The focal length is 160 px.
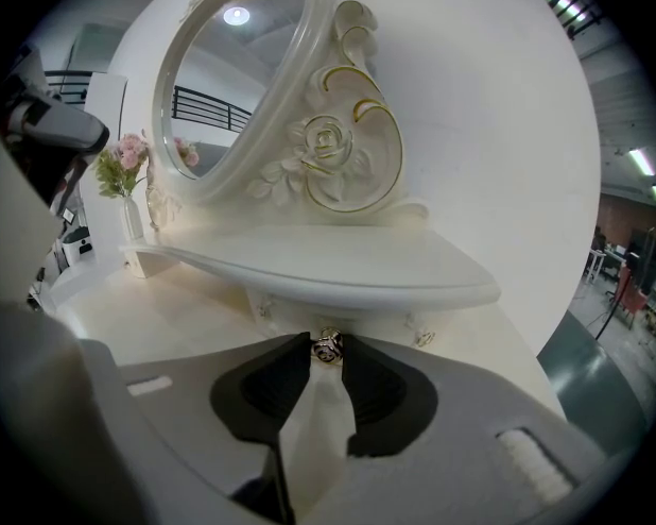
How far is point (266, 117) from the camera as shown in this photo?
0.150m

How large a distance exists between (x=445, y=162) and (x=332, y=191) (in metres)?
0.136

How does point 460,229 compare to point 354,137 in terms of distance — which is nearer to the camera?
point 354,137

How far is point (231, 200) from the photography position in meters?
0.227

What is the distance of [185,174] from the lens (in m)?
0.264

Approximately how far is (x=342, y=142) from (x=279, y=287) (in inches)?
6.04

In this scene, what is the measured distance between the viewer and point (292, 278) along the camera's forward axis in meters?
0.094

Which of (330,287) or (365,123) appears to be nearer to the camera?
(330,287)

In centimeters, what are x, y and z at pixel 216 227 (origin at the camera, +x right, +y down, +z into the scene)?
(-20.6, -6.3, 25.5)

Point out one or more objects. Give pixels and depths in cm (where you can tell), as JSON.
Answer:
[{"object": "small drawer", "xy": [294, 315]}, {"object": "little metal drawer knob", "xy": [327, 350], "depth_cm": 10.3}, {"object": "raised shelf", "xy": [337, 269], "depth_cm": 8.9}]

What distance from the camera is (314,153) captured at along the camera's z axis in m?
0.154

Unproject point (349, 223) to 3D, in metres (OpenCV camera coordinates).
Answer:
(0.026, -0.047, 0.189)

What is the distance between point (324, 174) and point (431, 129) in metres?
0.134

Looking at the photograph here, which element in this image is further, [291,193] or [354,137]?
[291,193]

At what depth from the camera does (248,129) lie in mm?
161

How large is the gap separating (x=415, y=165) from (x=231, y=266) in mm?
204

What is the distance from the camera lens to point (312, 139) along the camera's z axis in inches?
5.93

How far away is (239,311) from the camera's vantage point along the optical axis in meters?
0.184
